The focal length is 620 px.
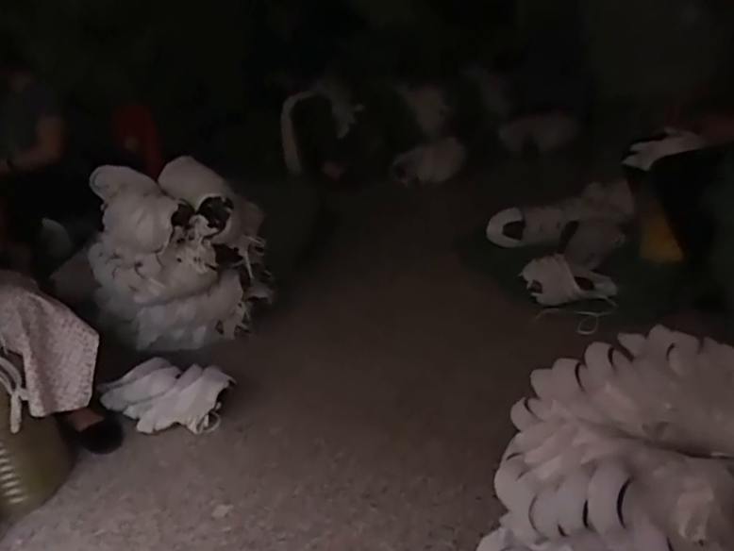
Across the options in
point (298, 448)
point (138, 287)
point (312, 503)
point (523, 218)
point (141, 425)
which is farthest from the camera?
point (523, 218)

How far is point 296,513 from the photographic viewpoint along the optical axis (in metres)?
1.181

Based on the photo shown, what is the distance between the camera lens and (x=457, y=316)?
67.01 inches

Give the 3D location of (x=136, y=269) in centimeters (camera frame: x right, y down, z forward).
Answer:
(-61.5, -1.6, 164.8)

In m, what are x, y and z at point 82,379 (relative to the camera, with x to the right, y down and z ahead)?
(-0.601, 0.220, 1.306)

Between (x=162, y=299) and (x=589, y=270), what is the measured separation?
118.5cm

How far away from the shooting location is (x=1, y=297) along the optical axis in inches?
48.55

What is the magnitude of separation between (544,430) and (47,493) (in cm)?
103.1

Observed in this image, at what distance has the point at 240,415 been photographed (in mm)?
1461

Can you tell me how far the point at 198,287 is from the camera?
1.712m

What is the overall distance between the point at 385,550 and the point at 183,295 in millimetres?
926

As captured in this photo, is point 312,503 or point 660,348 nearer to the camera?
point 660,348

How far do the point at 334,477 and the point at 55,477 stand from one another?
23.57 inches

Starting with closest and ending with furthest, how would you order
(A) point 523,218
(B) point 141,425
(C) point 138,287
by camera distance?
(B) point 141,425 < (C) point 138,287 < (A) point 523,218

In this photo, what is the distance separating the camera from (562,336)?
1.568m

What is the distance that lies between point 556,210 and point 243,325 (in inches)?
39.00

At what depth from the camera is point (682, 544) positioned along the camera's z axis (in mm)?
739

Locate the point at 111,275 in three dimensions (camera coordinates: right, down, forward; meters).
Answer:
(-0.692, 0.001, 1.677)

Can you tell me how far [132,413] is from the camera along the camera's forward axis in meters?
1.503

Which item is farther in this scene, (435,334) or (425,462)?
(435,334)

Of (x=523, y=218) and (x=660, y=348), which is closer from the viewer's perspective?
(x=660, y=348)

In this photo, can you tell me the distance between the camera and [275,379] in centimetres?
184.2

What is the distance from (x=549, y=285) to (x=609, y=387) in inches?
29.64
